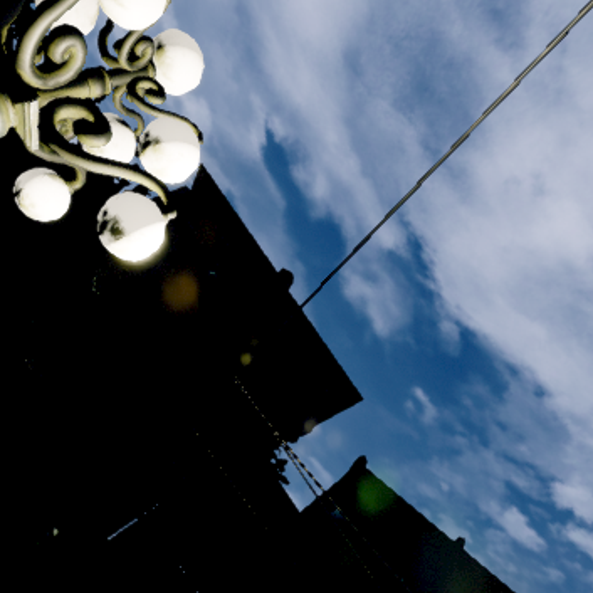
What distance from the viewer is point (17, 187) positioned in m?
2.59

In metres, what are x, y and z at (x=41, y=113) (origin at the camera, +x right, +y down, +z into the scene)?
(-0.97, -0.66, 2.12)

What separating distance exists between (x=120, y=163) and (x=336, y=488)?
845 inches

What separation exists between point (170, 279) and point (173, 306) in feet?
3.77

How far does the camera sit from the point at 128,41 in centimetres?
226

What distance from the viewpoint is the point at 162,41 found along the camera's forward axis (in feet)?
8.04

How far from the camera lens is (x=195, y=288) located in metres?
21.6

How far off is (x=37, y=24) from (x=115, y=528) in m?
17.4

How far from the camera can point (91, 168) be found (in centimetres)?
213

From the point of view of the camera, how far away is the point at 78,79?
7.37ft

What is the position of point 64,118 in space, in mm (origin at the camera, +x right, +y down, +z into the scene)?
(-920, -673, 2226)

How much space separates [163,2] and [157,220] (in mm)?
752

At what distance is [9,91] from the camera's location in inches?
80.7

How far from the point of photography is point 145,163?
2264 millimetres

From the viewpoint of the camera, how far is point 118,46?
244cm

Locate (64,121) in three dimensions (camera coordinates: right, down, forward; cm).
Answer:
(-99, -71, 238)
